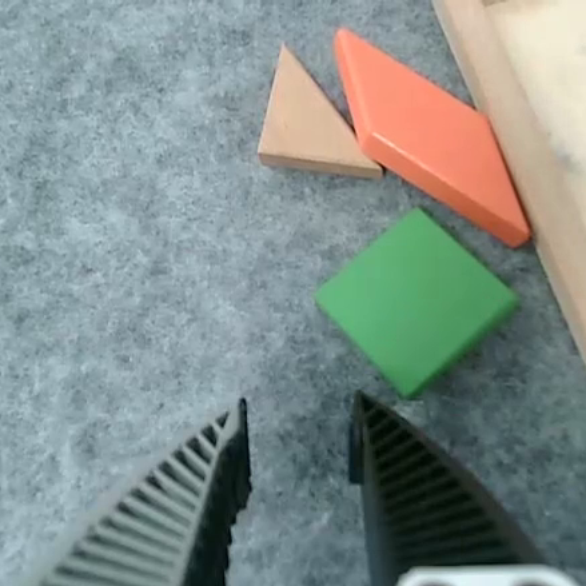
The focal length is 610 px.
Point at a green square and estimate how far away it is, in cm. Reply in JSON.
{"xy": [415, 302], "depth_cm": 13.6}
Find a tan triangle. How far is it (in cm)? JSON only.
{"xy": [305, 126], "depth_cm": 15.5}
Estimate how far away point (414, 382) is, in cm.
13.3
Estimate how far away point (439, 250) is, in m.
0.138
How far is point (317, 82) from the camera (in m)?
0.164
